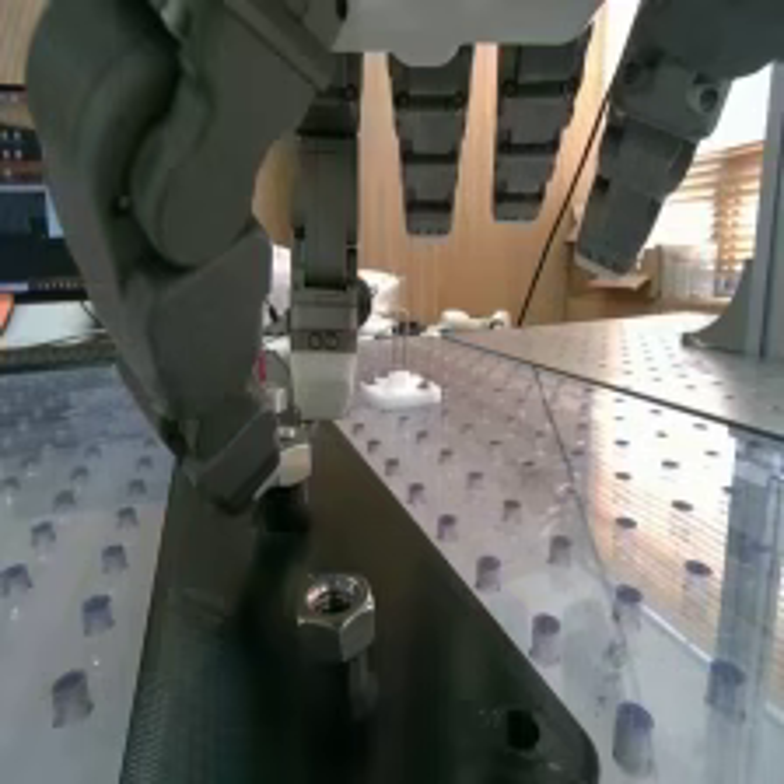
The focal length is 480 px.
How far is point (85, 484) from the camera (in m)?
0.191
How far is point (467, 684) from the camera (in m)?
0.086
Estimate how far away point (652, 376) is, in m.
0.331
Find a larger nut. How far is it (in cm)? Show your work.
Pixel: (337, 617)
Endpoints: (299, 619), (372, 619)
Apparent size = 372 − 299 = 73 px
Real size ≈ 1.2 cm
Depth = focal length × real size / apparent size = 480 × 1.2 / 73 = 7.9 cm
